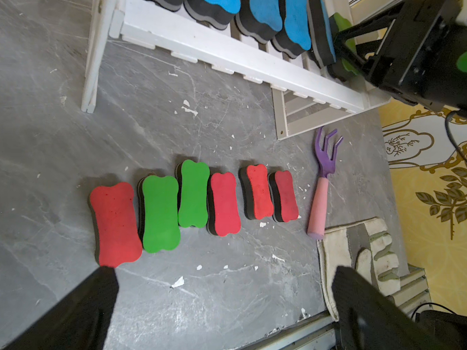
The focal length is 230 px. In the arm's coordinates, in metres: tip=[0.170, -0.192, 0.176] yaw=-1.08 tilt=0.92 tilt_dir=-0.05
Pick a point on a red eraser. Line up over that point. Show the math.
Red eraser: pixel (115, 224)
Going straight down, the gripper lands at: (130, 247)
Gap right in the picture ≈ -0.015 m
Gap up in the picture ≈ 0.019 m
Picture right, in the arm's axes = (cos(yaw), sin(yaw)) = (cos(-1.08), sin(-1.08)) = (0.471, -0.882)
Picture up, in the arm's axes = (-sin(yaw), cos(yaw)) = (0.882, 0.471)
Move = gap right × picture right + gap up × picture up = -0.015 × (0.471, -0.882) + 0.019 × (0.882, 0.471) = (0.010, 0.022) m
Goal = tip + move = (0.170, -0.192) + (0.010, 0.022) = (0.180, -0.170) m
Distance to move = √(0.010² + 0.022²) = 0.024 m
Lined up already (within 0.02 m)? 0.024 ≥ 0.02, so no
